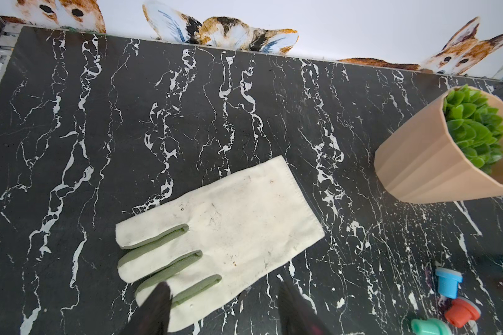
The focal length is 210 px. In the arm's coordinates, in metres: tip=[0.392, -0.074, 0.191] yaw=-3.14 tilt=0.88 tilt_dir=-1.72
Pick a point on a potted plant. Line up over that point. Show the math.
Potted plant: pixel (451, 155)
Going straight down, the gripper lands at: (202, 279)
Error right in the image ≈ 0.271 m
Error up in the image ≈ 0.122 m
Image right, in the arm's axes = (cos(yaw), sin(yaw)) = (cos(-3.14), sin(-3.14)) = (-1.000, -0.002)
Image up, in the arm's axes = (-sin(yaw), cos(yaw)) = (0.002, -1.000)
Move = error right × image right + error up × image up = 0.271 × (-1.000, -0.002) + 0.122 × (0.002, -1.000) = (-0.271, -0.123) m
Goal = tip + move = (0.392, -0.074) + (-0.271, -0.123) = (0.121, -0.197) m
Distance to move = √((-0.271)² + (-0.123)²) = 0.298 m
Lined up already (within 0.02 m)? 0.298 ≥ 0.02, so no
